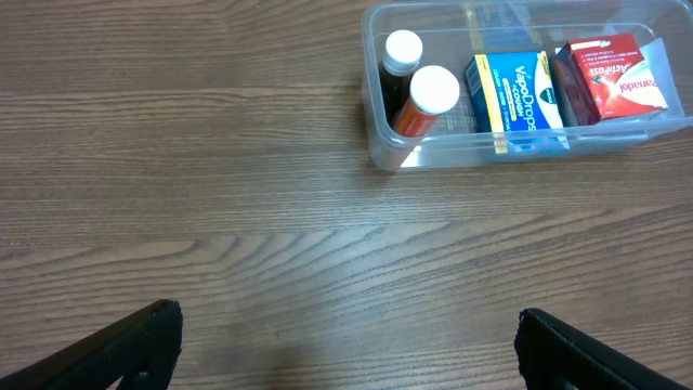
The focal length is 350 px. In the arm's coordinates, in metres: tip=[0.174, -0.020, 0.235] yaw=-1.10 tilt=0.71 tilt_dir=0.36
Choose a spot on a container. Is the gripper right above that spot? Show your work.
Container: at (470, 27)
Going straight down, the gripper lands at: (320, 295)
Gap right in the image: about 0.132 m
Gap up in the image: about 0.247 m
Image right, in the arm's axes = (cos(yaw), sin(yaw)) = (cos(-1.10), sin(-1.10)) = (0.454, -0.891)
Image up, in the arm's axes = (-sin(yaw), cos(yaw)) = (0.891, 0.454)
Move = gap right * image right + gap up * image up = 0.132 * (0.454, -0.891) + 0.247 * (0.891, 0.454) = (0.280, -0.005) m
New position = tip + move = (0.174, -0.020) + (0.280, -0.005) = (0.454, -0.025) m
Length of the move = sqrt(0.280^2 + (-0.005)^2) = 0.280 m
Lined up (within 0.02 m)? 0.280 >= 0.02, so no
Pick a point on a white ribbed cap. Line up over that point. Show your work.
White ribbed cap: at (403, 44)
Going straight down, the gripper lands at: (320, 295)
Gap right in the image: about 0.055 m
Gap up in the image: about 0.190 m
Image right, in the arm's axes = (cos(yaw), sin(yaw)) = (cos(-1.10), sin(-1.10)) = (0.454, -0.891)
Image up, in the arm's axes = (-sin(yaw), cos(yaw)) = (0.891, 0.454)
Move = gap right * image right + gap up * image up = 0.055 * (0.454, -0.891) + 0.190 * (0.891, 0.454) = (0.194, 0.037) m
New position = tip + move = (0.174, -0.020) + (0.194, 0.037) = (0.368, 0.017) m
Length of the move = sqrt(0.194^2 + 0.037^2) = 0.197 m
Lined up before the move (within 0.02 m)? 0.197 >= 0.02, so no
